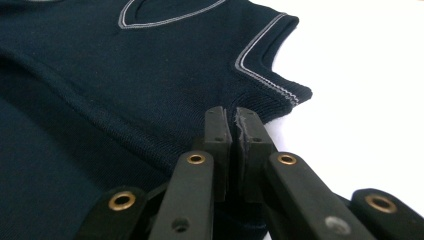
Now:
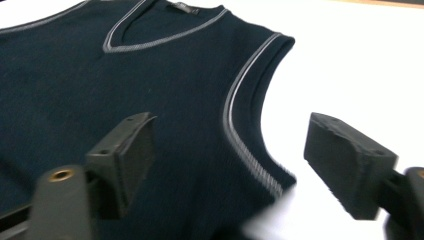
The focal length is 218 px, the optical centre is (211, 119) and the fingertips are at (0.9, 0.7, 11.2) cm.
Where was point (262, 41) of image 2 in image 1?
[269, 21]
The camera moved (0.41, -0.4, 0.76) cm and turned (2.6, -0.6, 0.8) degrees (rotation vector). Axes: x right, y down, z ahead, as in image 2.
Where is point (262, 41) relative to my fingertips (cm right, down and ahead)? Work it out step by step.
In image 1: (269, 21)
Lens distortion: small
Without the rotation = (269, 21) rotated by (-2.6, 0.6, -0.8) degrees = (269, 32)
Disparity in y = 32 - 41 = -9 px, too small to triangulate
Depth ≈ 26.2 cm
Right of the camera = (x - centre x) · depth / focal length = (262 - 211) · 26.2 / 218 = 6.1 cm
Down from the camera = (y - centre y) · depth / focal length = (41 - 119) · 26.2 / 218 = -9.4 cm
From the fingertips = (right, down, depth) - fingertips = (6.1, -9.4, 26.2) - (0.9, 0.7, 11.2) = (5.2, -10.1, 15.0) cm
Between the fingers? no
